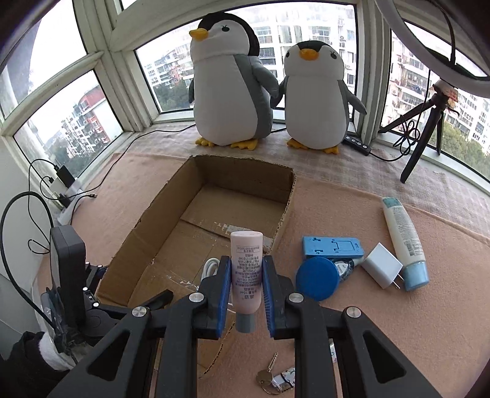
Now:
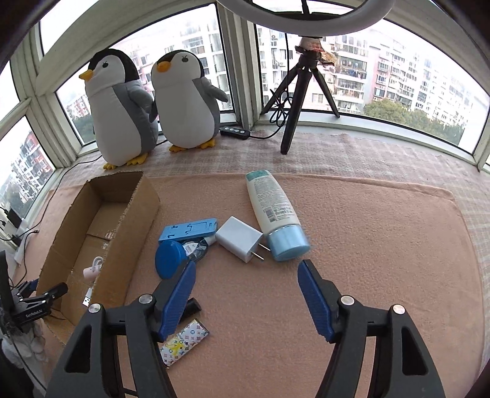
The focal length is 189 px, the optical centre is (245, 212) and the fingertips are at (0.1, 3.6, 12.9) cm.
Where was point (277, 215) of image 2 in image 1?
[415, 250]
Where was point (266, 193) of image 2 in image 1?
[405, 226]
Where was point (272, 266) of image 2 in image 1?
[399, 294]
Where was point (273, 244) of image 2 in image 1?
[409, 277]
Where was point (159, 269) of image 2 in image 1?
[306, 286]
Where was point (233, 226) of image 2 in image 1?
[381, 253]
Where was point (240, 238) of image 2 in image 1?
[387, 266]
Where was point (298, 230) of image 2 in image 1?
[424, 267]
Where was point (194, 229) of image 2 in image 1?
[341, 247]
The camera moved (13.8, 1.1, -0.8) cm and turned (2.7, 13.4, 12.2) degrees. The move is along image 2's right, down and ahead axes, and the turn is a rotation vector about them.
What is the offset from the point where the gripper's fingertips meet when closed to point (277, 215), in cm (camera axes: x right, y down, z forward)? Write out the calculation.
In image 1: (415, 250)
Lens distortion: too large to triangulate
Estimated depth ≈ 21.2 cm
Right of the camera = (x − centre x) × depth / focal length = (277 − 245) × 21.2 / 189 = 3.6 cm
Down from the camera = (y − centre y) × depth / focal length = (215 − 212) × 21.2 / 189 = 0.3 cm
From the fingertips = (right, down, depth) − fingertips = (3.6, 0.3, 21.2) − (0.1, 3.6, 12.9) = (3.5, -3.3, 8.3) cm
Is that point where the fingertips would close? no
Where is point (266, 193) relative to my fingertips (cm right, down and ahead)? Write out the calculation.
In image 1: (405, 226)
Lens distortion: too large to triangulate
Estimated depth ≈ 23.6 cm
Right of the camera = (x − centre x) × depth / focal length = (266 − 245) × 23.6 / 189 = 2.6 cm
Down from the camera = (y − centre y) × depth / focal length = (193 − 212) × 23.6 / 189 = -2.4 cm
From the fingertips = (right, down, depth) − fingertips = (2.6, -2.4, 23.6) − (0.1, 3.6, 12.9) = (2.5, -6.0, 10.7) cm
Is that point where the fingertips would close? no
